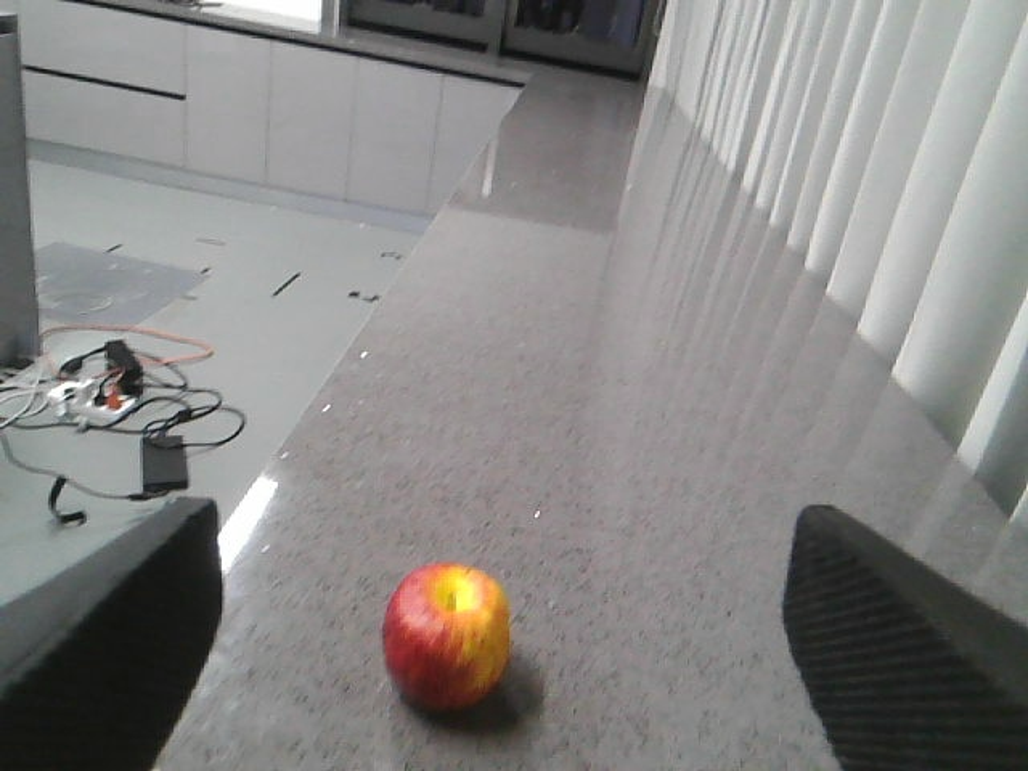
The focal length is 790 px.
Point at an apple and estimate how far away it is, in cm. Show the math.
Pixel: (447, 614)
Edge pixels: (445, 564), (445, 709)
Size in pixels = 709 − 564 = 145 px
Actual size ≈ 7.6 cm
Distance = focal length × actual size ÷ size in pixels = 790 × 7.6 ÷ 145 = 41.4 cm
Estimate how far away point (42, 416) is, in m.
2.090
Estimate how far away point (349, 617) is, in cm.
49.6
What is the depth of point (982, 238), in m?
0.905
